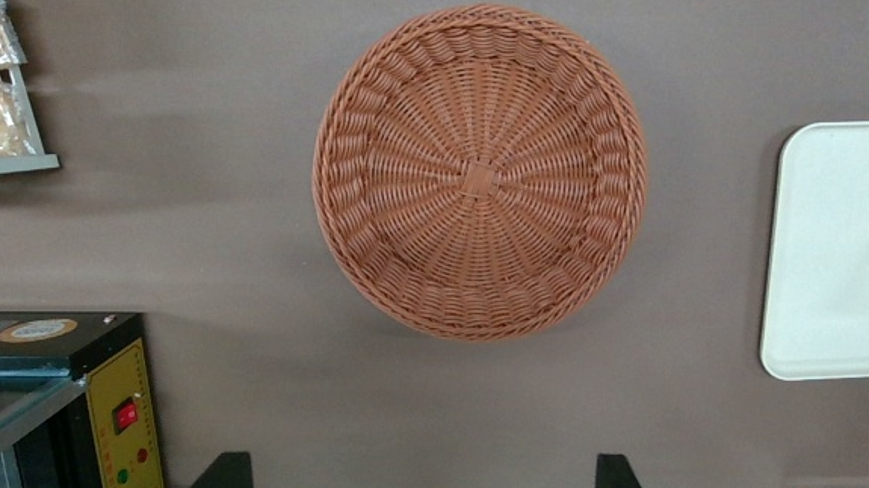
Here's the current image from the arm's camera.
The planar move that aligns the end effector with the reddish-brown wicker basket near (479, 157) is 2 cm to the right and 10 cm up.
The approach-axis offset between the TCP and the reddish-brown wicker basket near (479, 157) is 41 cm.
